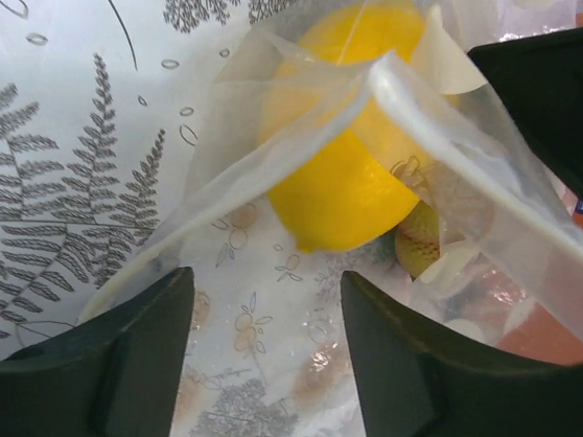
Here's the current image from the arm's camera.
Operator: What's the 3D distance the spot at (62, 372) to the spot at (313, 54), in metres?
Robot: 0.114
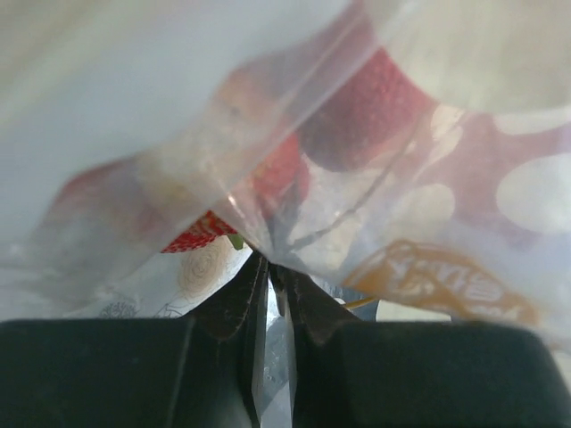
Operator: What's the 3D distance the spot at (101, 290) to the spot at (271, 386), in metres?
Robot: 0.283
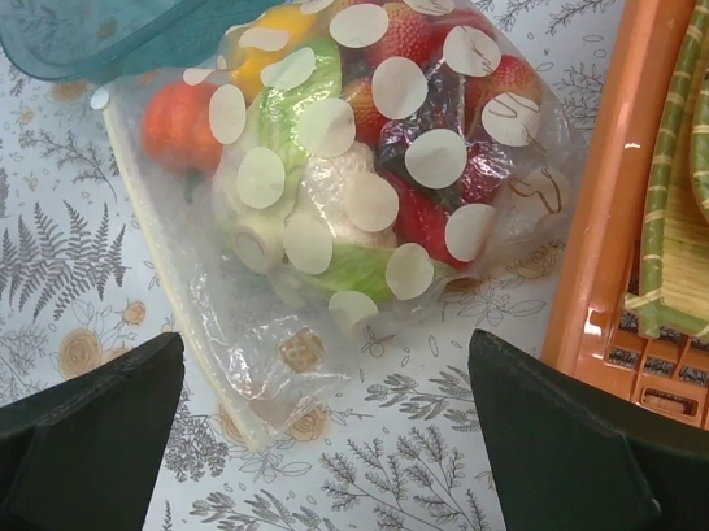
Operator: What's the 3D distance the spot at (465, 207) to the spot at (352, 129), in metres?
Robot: 0.065
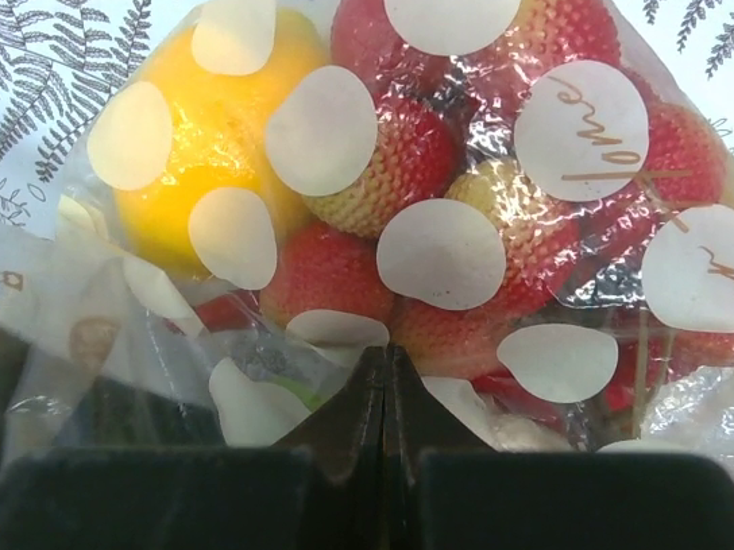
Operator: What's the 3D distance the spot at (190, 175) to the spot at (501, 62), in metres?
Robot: 0.078
